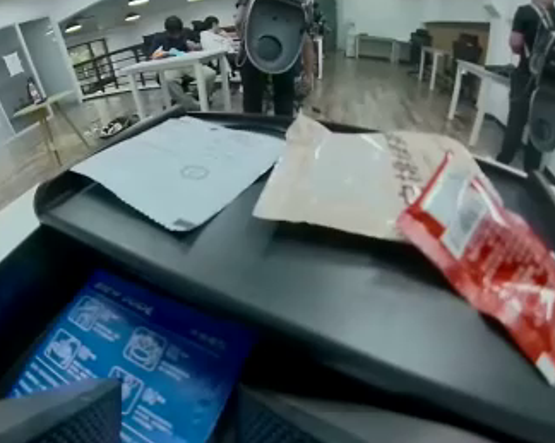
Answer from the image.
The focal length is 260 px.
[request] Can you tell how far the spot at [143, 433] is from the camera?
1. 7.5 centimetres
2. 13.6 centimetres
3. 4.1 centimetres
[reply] 1.
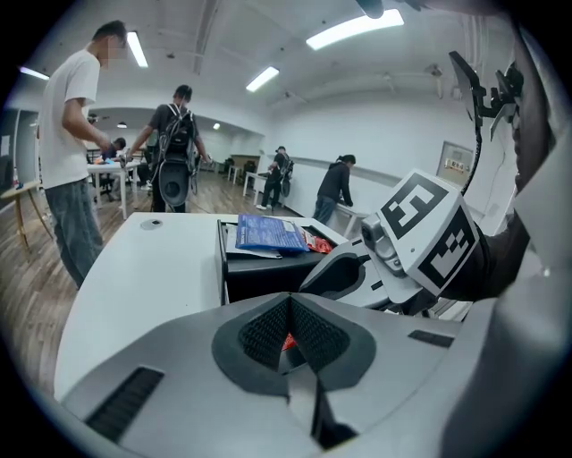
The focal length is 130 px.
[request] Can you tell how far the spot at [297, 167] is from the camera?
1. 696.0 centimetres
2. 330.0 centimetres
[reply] 2.
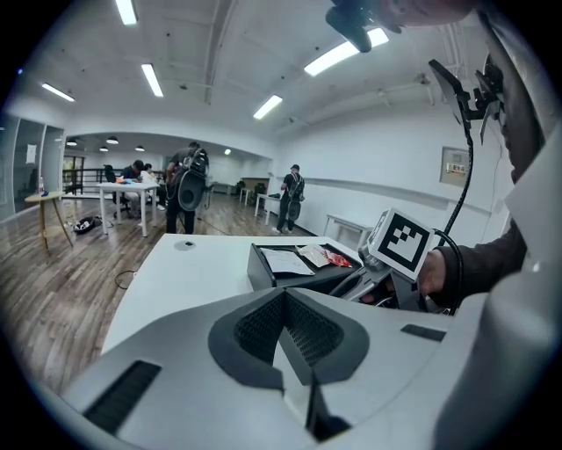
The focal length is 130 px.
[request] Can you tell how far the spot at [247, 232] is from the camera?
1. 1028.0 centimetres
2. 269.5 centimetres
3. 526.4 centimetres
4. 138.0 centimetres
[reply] 2.
